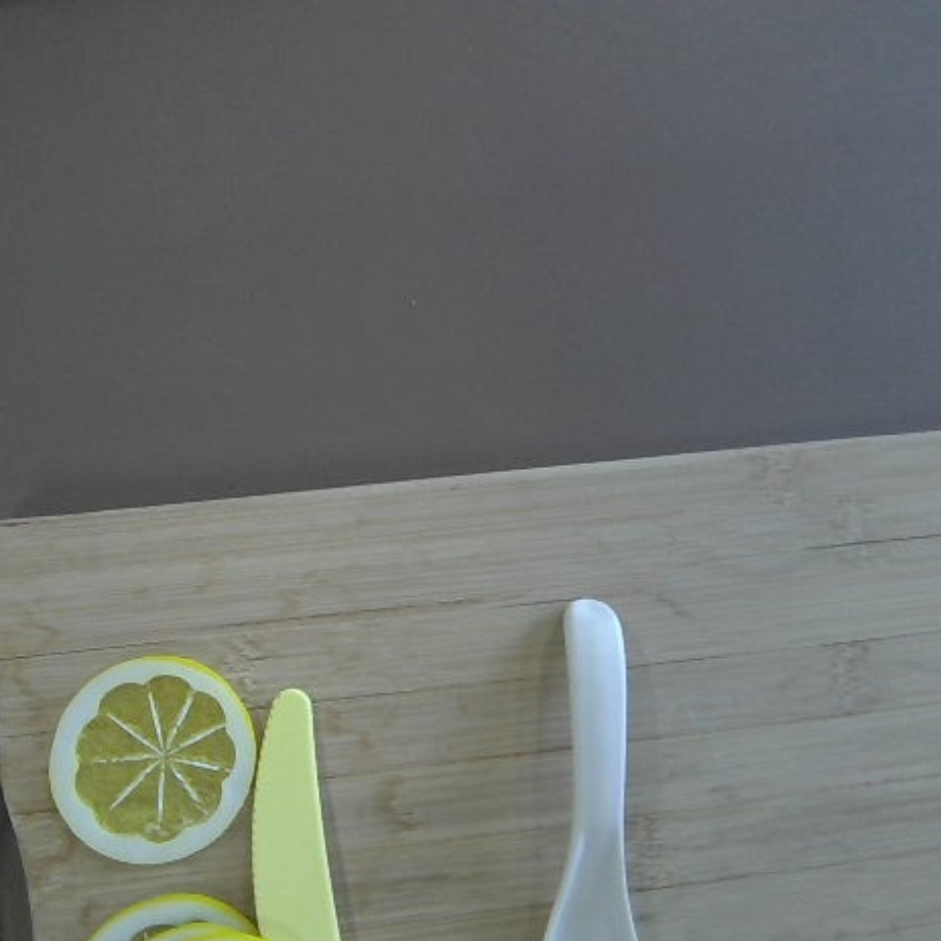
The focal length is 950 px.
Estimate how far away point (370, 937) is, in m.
0.282
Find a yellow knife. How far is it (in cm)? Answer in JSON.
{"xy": [291, 862], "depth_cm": 27.6}
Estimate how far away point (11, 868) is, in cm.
28.7
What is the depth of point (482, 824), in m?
0.288
